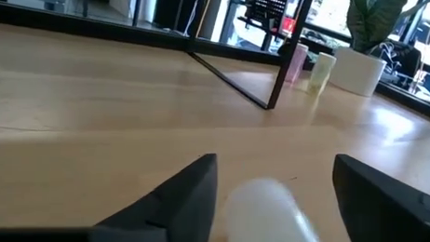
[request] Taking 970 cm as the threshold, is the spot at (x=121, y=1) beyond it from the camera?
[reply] nope
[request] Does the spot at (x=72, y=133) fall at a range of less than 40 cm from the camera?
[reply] yep
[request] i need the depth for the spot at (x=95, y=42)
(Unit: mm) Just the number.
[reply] 382
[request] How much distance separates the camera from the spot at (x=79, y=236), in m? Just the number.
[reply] 0.040
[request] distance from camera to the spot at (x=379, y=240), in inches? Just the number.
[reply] 2.8
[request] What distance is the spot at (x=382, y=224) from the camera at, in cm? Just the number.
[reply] 6.8
